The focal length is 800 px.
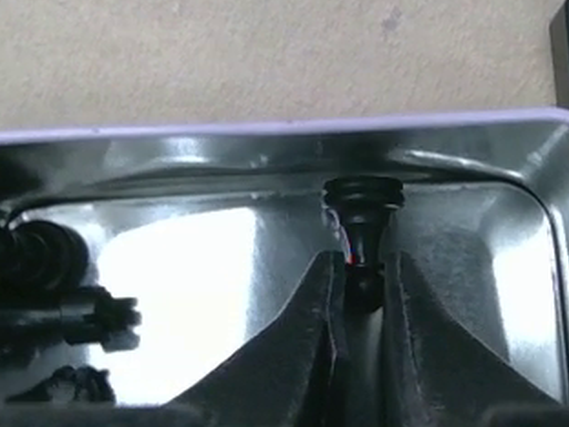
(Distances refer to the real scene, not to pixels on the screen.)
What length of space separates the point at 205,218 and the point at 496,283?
0.06m

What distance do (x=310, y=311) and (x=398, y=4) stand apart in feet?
0.28

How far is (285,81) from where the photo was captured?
16.9 cm

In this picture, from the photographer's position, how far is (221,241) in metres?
0.16

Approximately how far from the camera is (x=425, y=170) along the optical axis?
14.4 centimetres

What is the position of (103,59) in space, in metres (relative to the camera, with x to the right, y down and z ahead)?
(-0.038, -0.033, 0.174)

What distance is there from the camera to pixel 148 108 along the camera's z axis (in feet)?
0.56

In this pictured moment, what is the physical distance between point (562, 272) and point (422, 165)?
0.111 feet

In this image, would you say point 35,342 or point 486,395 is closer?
point 486,395

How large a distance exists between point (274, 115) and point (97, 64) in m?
0.04

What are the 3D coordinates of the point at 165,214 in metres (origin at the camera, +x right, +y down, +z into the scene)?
(-0.023, 0.000, 0.162)

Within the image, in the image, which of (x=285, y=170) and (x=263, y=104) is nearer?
(x=285, y=170)

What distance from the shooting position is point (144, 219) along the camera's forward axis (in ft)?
0.53

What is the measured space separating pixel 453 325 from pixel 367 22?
0.285 ft

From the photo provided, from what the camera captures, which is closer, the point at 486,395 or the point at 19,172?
the point at 486,395

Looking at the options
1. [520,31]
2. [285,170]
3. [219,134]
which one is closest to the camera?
[219,134]

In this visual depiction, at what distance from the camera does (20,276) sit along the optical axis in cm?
15.3

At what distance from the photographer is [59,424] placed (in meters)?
0.04

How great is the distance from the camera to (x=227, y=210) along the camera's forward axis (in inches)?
6.35

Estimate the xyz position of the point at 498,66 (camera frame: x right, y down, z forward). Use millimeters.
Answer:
(46, -31, 165)

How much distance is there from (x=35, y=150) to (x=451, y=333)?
0.226 feet

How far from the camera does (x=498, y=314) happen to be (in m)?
0.15

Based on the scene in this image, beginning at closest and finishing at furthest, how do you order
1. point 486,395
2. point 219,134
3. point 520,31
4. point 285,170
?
point 486,395 → point 219,134 → point 285,170 → point 520,31
